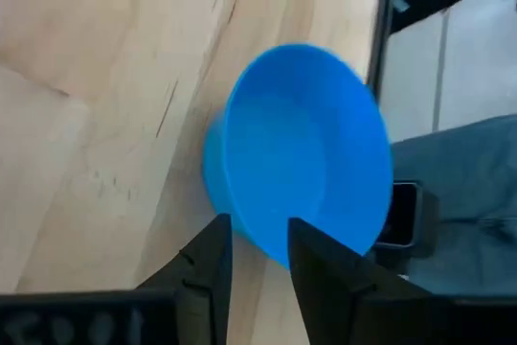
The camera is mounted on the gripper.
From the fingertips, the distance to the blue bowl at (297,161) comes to 0.11 meters.
